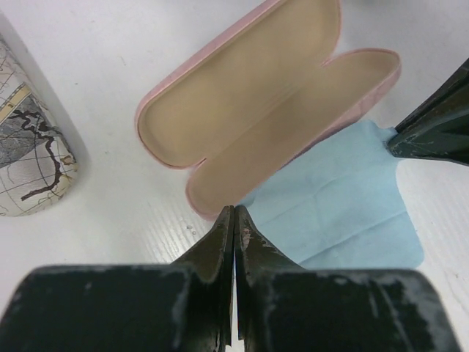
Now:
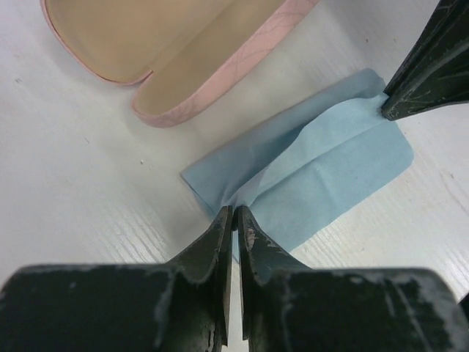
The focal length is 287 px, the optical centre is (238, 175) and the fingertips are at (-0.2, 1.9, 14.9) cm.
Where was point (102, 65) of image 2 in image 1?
[169, 155]
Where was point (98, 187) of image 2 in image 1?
[153, 242]
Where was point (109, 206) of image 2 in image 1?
[159, 257]
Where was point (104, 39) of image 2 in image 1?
[173, 134]
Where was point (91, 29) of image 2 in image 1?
[165, 128]
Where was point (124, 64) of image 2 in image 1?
[185, 153]
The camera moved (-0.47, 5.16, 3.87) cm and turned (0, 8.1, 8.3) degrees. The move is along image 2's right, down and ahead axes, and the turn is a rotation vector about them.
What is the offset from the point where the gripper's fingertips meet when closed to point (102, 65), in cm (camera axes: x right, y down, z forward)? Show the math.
Same point in image 1: (169, 155)
Lens distortion: small
Without the rotation = (169, 155) rotated by (0, -8.1, -8.3) degrees = (122, 168)
Disparity in y = 168 − 65 = 103 px
Pixels from centre = 168 − 175 = -7 px
Depth = (focal length × move down − pixels from centre × move ahead) ÷ disparity = (287 × 5.16 − (-7) × 3.87) ÷ 103 = (1480.92 − (-27.09)) ÷ 103 = 1508.01 ÷ 103 = 14.6 cm
Right of the camera = (x − centre x) × depth ÷ focal length = (102 − 238) × 14.6 ÷ 287 = -6.9 cm
Down from the camera = (y − centre y) × depth ÷ focal length = (65 − 175) × 14.6 ÷ 287 = -5.6 cm
From the fingertips = (right, down, depth) − fingertips = (-6.9, -5.6, 14.6) − (-0.2, 1.9, 14.9) = (-6.7, -7.5, -0.3) cm
Between the fingers? no
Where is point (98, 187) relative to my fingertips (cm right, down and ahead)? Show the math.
Same point in image 1: (153, 242)
Lens distortion: small
Without the rotation = (153, 242) rotated by (0, -8.1, -8.3) degrees = (118, 261)
Disparity in y = 261 − 187 = 74 px
Pixels from centre = 261 − 175 = 86 px
Depth = (focal length × move down − pixels from centre × move ahead) ÷ disparity = (287 × 5.16 − 86 × 3.87) ÷ 74 = (1480.92 − 332.82) ÷ 74 = 1148.1 ÷ 74 = 15.5 cm
Right of the camera = (x − centre x) × depth ÷ focal length = (98 − 238) × 15.5 ÷ 287 = -7.6 cm
Down from the camera = (y − centre y) × depth ÷ focal length = (187 − 175) × 15.5 ÷ 287 = 0.6 cm
From the fingertips = (right, down, depth) − fingertips = (-7.6, 0.6, 15.5) − (-0.2, 1.9, 14.9) = (-7.4, -1.3, 0.6) cm
Between the fingers? no
